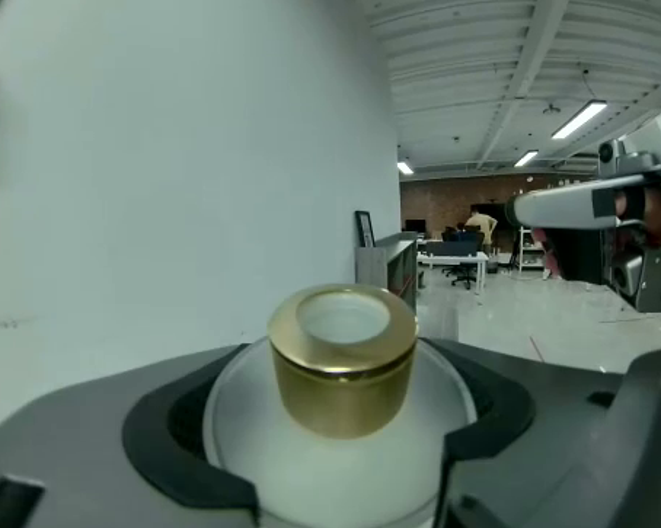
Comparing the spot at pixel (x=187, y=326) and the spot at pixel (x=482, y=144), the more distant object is the spot at pixel (x=482, y=144).
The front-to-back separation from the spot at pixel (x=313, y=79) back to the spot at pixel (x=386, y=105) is 0.8m.
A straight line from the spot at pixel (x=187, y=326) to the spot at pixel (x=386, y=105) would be 1.7m long.
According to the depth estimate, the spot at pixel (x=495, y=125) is 2.4m from the camera.
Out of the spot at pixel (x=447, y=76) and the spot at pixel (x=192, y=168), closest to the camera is the spot at pixel (x=192, y=168).
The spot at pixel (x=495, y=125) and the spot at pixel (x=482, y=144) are 1.1m apart.
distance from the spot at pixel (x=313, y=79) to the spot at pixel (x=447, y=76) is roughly 2.1m
